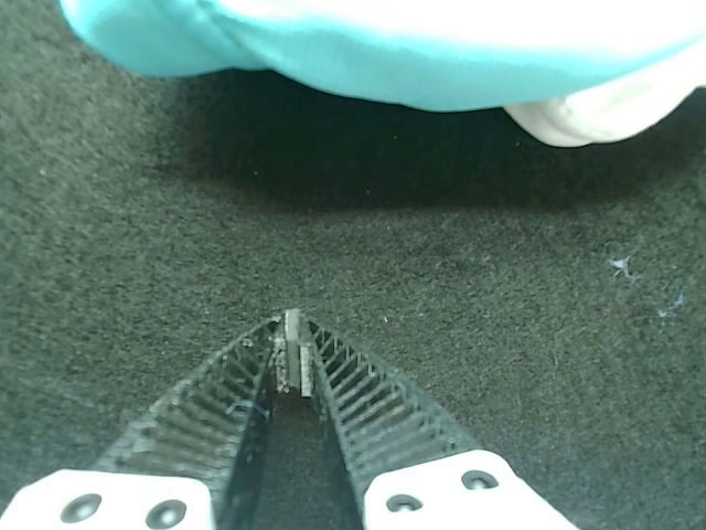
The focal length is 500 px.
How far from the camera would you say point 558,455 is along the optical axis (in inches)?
6.00

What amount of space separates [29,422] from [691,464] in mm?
198

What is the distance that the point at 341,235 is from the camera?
0.473 feet

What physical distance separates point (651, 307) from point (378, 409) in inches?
4.05

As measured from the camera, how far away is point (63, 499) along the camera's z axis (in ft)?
0.233

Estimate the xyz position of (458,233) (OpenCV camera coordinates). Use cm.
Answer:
(3.5, -0.7, 14.9)

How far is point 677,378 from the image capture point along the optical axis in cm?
15.4

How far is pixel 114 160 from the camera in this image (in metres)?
0.139

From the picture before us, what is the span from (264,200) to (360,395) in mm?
67

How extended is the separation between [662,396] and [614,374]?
0.055ft

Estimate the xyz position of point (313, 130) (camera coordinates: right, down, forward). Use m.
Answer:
(-0.008, -0.037, 0.145)

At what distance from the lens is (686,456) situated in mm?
154

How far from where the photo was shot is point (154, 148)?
0.139m

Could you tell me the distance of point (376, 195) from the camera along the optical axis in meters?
0.147

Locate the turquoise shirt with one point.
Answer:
[364,50]

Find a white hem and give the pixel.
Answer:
[585, 110]
